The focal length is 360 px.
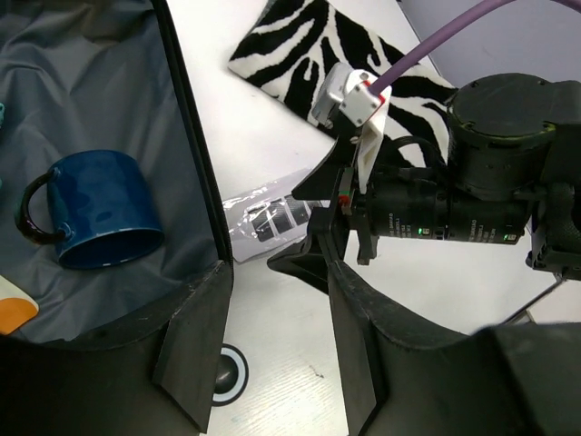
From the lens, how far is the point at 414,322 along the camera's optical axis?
0.078 m

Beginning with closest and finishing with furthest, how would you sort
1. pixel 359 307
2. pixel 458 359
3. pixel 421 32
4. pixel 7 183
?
pixel 458 359
pixel 359 307
pixel 7 183
pixel 421 32

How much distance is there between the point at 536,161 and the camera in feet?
0.671

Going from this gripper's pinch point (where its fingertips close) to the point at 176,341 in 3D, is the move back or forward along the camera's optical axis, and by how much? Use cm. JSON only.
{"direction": "back", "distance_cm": 6.9}

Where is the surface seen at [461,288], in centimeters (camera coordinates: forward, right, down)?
(54.7, 26.1, 10.1)

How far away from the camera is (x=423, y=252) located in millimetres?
540

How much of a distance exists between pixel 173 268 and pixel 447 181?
260 millimetres

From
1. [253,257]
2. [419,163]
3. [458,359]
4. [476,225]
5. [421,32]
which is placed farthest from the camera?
[421,32]

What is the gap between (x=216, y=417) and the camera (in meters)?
0.348

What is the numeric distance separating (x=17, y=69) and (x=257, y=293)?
342mm

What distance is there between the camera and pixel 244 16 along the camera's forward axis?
561 millimetres

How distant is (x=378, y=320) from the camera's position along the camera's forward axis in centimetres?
8.1

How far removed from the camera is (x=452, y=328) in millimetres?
511

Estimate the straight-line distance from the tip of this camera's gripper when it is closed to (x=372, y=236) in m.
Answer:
0.153

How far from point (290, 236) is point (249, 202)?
6.8 centimetres

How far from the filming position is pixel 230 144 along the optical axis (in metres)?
0.467

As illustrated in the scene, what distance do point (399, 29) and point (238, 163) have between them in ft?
1.722

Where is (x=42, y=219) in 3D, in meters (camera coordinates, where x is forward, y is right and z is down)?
(0.327, -0.234, -0.004)

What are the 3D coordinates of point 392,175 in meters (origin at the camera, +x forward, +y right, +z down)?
(0.274, 0.077, -0.037)

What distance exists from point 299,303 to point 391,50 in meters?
0.491

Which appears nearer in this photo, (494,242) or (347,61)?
(494,242)

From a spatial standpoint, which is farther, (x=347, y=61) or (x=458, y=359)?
(x=347, y=61)

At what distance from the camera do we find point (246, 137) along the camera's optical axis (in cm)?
48.2

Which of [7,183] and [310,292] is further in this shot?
[310,292]

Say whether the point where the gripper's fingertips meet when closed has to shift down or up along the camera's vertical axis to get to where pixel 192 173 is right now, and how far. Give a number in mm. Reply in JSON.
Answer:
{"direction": "up", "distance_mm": 62}

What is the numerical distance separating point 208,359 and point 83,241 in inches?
8.74

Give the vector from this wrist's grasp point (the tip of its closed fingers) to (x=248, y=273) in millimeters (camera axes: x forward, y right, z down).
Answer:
(265, -46, 43)
